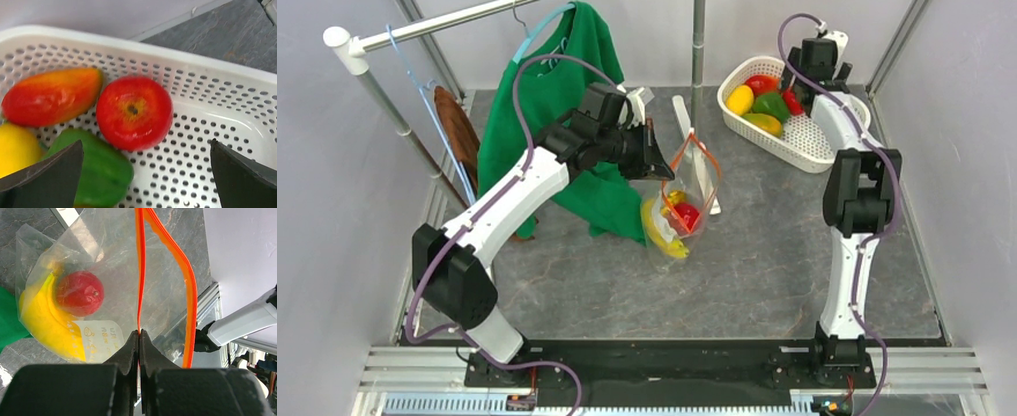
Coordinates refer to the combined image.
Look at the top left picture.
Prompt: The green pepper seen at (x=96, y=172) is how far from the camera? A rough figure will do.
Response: 21 centimetres

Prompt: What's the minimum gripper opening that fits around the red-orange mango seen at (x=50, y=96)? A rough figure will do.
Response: 6 centimetres

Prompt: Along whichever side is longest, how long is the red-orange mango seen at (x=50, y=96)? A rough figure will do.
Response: 11 centimetres

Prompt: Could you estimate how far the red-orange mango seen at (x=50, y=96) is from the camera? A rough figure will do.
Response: 22 centimetres

